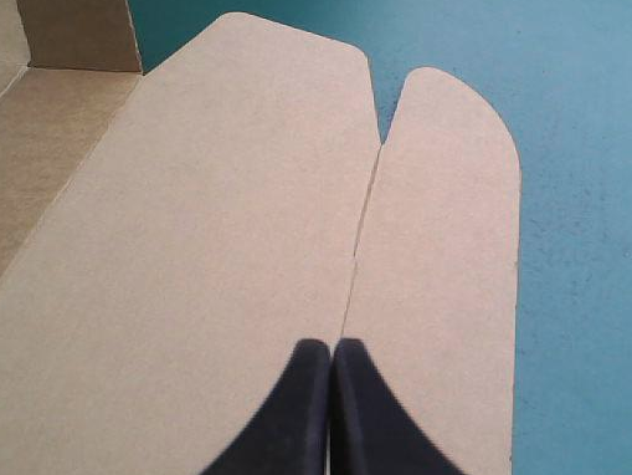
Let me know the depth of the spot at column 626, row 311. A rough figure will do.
0.37 meters.
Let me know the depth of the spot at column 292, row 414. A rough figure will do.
0.09 meters.
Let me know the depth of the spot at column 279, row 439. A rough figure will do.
0.08 meters.
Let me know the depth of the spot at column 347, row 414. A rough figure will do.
0.09 meters.
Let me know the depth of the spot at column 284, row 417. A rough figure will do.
0.09 meters.
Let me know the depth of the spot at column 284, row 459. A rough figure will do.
0.08 meters.
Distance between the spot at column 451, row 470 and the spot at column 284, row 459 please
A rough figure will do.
0.02 meters.
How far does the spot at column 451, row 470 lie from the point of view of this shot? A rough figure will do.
0.08 meters.
